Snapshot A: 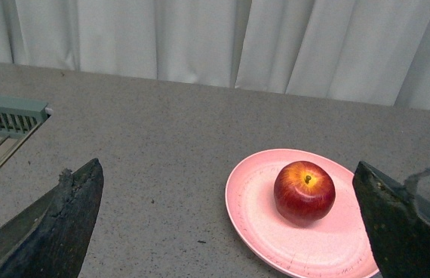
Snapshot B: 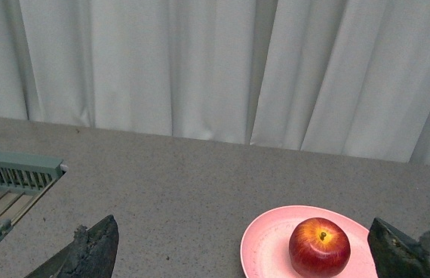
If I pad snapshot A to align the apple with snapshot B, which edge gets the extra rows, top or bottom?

top

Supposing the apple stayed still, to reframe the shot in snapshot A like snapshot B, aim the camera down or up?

up

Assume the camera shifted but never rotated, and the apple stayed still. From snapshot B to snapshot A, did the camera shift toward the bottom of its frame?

yes

